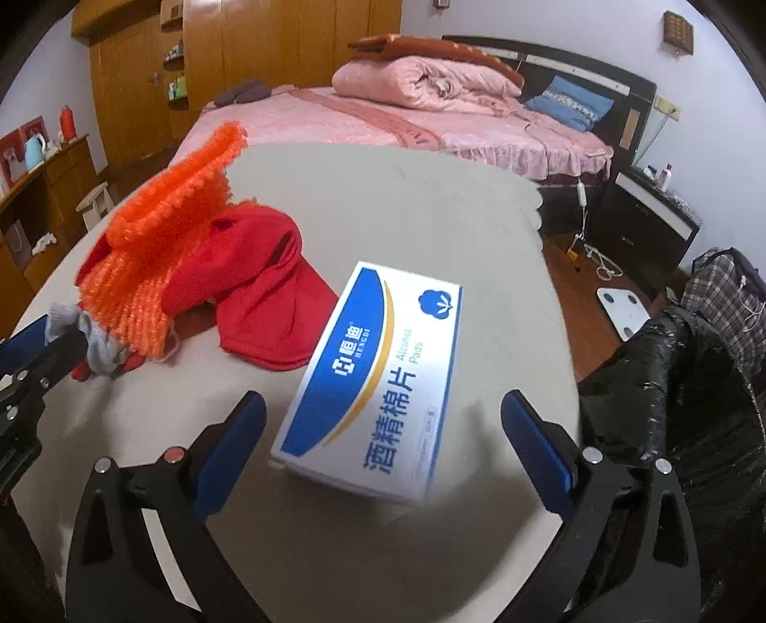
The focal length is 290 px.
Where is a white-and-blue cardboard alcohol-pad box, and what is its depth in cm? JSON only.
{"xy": [378, 378], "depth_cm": 10.6}
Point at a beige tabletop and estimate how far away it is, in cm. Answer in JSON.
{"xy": [406, 202], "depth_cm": 26.2}
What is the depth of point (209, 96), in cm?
188.2
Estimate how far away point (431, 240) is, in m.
0.22
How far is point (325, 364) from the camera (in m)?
0.11
